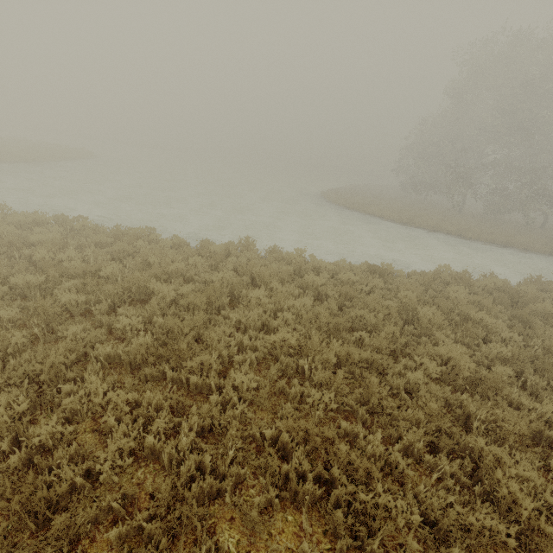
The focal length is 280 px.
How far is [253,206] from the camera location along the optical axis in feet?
70.5

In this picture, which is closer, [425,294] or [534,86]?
[425,294]

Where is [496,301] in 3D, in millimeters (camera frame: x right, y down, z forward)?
(7481, 838, 9406)

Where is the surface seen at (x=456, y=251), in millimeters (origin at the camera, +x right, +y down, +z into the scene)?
(11209, -1532, 17203)

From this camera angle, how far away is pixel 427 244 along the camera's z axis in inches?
699

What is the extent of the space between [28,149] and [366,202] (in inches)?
1301

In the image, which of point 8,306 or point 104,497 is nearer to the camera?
point 104,497

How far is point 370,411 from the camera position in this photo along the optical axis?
188 inches

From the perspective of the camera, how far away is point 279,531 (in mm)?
3156

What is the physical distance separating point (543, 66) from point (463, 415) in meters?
35.0

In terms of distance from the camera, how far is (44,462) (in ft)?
10.4

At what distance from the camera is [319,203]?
1030 inches

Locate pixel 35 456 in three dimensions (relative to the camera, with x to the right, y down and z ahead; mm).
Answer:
(-2718, 2035, 3123)

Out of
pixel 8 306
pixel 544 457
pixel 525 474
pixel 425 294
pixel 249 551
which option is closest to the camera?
pixel 249 551

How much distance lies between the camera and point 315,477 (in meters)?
3.62

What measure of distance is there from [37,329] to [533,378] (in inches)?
407

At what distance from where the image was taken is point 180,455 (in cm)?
362

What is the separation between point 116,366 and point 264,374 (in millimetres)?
2692

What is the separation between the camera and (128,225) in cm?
1292

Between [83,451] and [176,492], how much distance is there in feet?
4.69

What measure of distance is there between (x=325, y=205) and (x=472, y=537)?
24601 mm

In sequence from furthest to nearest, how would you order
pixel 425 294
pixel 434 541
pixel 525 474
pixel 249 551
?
pixel 425 294 → pixel 525 474 → pixel 434 541 → pixel 249 551

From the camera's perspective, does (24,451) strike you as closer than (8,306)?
Yes
